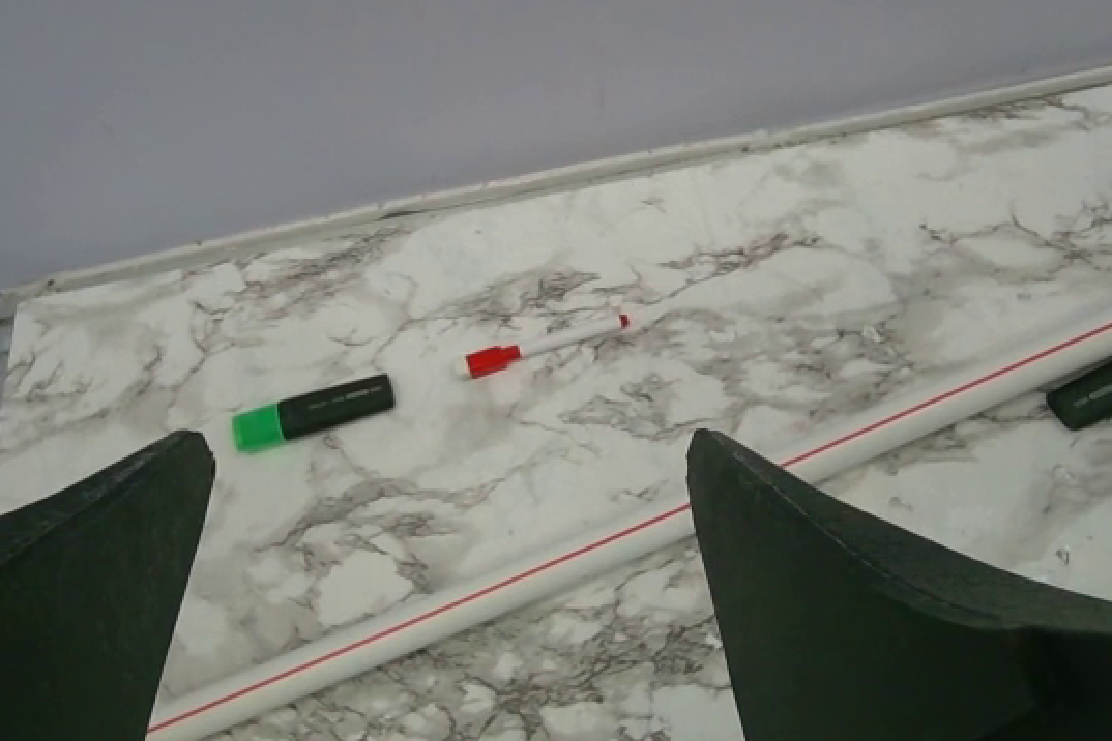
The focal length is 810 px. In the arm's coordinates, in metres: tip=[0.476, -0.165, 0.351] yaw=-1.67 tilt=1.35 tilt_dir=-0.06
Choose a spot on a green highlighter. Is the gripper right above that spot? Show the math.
Green highlighter: pixel (305, 415)
Going straight down, the gripper lands at: (574, 653)
Error right in the image ≈ -0.163 m
Error up in the image ≈ 0.145 m
Image right, in the arm's axes = (cos(yaw), sin(yaw)) = (cos(-1.67), sin(-1.67)) = (-0.099, -0.995)
Image up, in the arm's axes = (-sin(yaw), cos(yaw)) = (0.995, -0.099)
Move = error right * image right + error up * image up = -0.163 * (-0.099, -0.995) + 0.145 * (0.995, -0.099) = (0.160, 0.148) m
Goal = tip + move = (0.476, -0.165) + (0.160, 0.148) = (0.636, -0.017) m
Length of the move = sqrt(0.160^2 + 0.148^2) = 0.218 m
Lined up (within 0.02 m)? 0.218 >= 0.02, so no
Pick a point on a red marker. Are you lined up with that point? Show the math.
Red marker: pixel (500, 357)
Going straight down, the gripper lands at: (574, 653)
Error right in the image ≈ -0.039 m
Error up in the image ≈ 0.177 m
Image right, in the arm's axes = (cos(yaw), sin(yaw)) = (cos(-1.67), sin(-1.67)) = (-0.099, -0.995)
Image up, in the arm's axes = (-sin(yaw), cos(yaw)) = (0.995, -0.099)
Move = error right * image right + error up * image up = -0.039 * (-0.099, -0.995) + 0.177 * (0.995, -0.099) = (0.180, 0.021) m
Goal = tip + move = (0.476, -0.165) + (0.180, 0.021) = (0.656, -0.144) m
Length of the move = sqrt(0.180^2 + 0.021^2) = 0.181 m
Lined up (within 0.02 m)? 0.181 >= 0.02, so no
